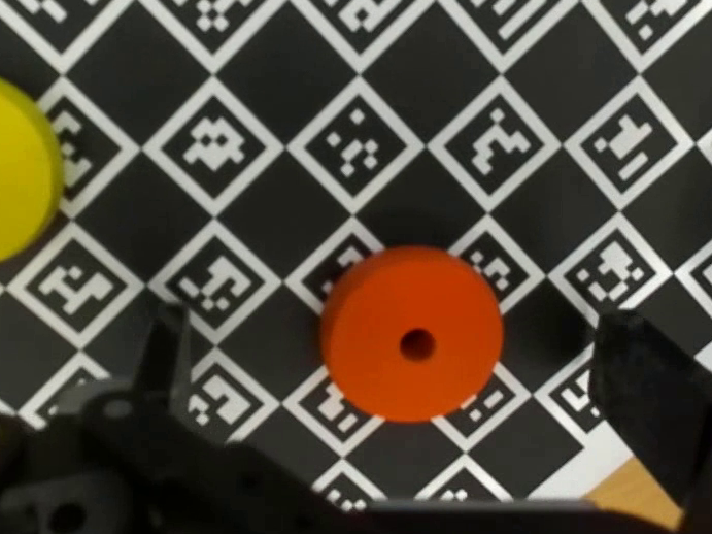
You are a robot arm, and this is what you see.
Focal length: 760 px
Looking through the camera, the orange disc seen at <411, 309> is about 15.2 cm away.
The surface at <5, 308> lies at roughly 14.5 cm from the camera.
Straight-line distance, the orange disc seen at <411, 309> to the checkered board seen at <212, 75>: 6.0 cm.
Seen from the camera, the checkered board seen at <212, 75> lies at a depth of 13.9 cm.
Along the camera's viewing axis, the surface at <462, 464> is 17.9 cm out.
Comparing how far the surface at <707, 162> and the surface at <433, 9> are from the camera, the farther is the surface at <707, 162>.
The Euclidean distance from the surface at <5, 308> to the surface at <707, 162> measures 14.7 cm.
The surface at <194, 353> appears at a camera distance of 15.7 cm.
